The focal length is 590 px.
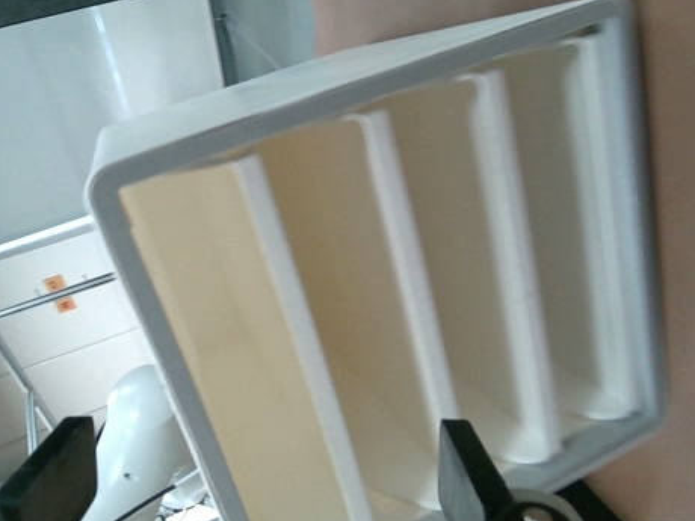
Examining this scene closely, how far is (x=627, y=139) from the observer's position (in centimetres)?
34.1

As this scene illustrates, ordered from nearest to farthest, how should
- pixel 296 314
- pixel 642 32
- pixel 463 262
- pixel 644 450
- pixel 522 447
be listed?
pixel 296 314, pixel 642 32, pixel 463 262, pixel 522 447, pixel 644 450

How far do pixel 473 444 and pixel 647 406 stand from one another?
0.326 meters

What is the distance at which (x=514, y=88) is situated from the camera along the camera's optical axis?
0.337 metres

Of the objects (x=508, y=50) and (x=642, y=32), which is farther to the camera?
(x=642, y=32)

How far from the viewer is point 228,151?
10.31 inches

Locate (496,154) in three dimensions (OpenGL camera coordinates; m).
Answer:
(0.080, 0.058, -0.323)

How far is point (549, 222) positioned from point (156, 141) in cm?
25.4

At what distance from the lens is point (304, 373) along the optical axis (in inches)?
11.96

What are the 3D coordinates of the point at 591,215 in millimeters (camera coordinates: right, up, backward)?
(151, 29, -373)

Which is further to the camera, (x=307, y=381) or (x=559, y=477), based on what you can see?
(x=559, y=477)

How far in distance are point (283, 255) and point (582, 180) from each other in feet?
0.663

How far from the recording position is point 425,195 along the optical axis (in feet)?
1.104

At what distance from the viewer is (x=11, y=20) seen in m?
2.285

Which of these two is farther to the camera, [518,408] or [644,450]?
[644,450]

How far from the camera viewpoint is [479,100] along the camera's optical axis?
1.030 ft

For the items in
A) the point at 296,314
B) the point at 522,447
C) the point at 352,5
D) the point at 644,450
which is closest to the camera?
the point at 296,314

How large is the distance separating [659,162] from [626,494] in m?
0.285

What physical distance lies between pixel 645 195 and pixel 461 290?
0.400 ft

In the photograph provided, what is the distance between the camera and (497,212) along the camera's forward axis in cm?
34.2

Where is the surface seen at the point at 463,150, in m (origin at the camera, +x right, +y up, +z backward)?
(0.067, 0.065, -0.345)

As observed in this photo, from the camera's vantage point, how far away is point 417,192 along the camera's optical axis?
33.4 centimetres

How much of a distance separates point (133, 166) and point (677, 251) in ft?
1.007
